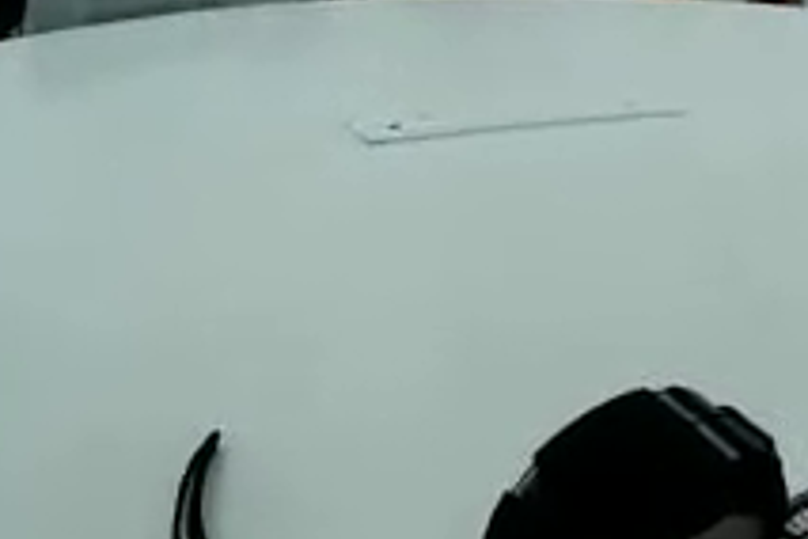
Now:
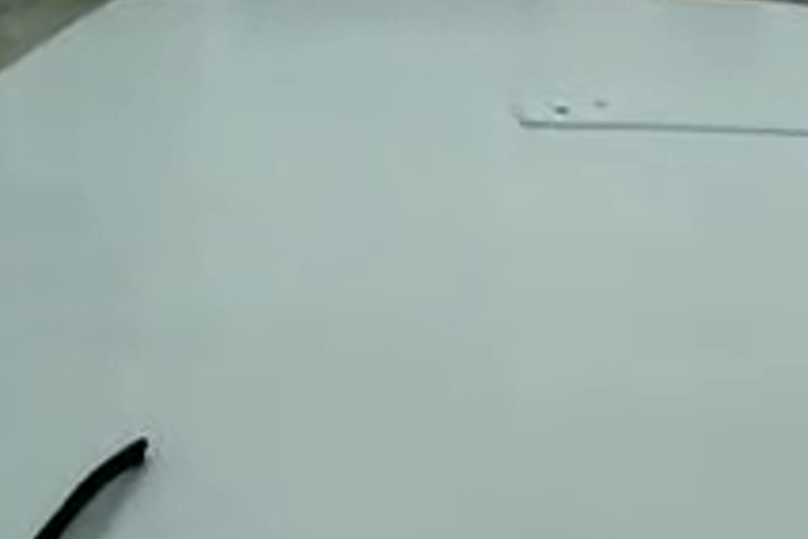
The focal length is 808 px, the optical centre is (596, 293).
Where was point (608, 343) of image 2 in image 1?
[511, 302]
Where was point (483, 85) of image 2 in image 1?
[316, 110]
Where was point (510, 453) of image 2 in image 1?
[479, 385]
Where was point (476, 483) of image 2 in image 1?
[465, 408]
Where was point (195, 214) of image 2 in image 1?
[135, 255]
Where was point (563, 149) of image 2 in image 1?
[408, 159]
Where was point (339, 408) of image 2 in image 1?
[343, 378]
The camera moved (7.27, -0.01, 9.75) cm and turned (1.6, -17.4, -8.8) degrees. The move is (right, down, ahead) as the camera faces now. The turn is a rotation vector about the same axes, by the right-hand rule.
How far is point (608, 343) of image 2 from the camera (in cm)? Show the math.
Same point in image 1: (511, 302)
Lens distortion: small
Without the rotation = (511, 302) rotated by (-1.6, 17.4, 8.8) degrees = (756, 331)
Disparity in x = 756 - 608 = 148 px
Pixels from centre = 756 - 596 = 160 px
Depth = (focal length * move right - pixels from centre * move ahead) / disparity = (808 * 7.27 - 160 * 9.75) / 148 = (5874.16 - 1560) / 148 = 4314.16 / 148 = 29.1 cm
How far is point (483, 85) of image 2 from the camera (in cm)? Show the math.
Same point in image 1: (316, 110)
Lens distortion: too large to triangulate
Depth by eye: about 56.8 cm
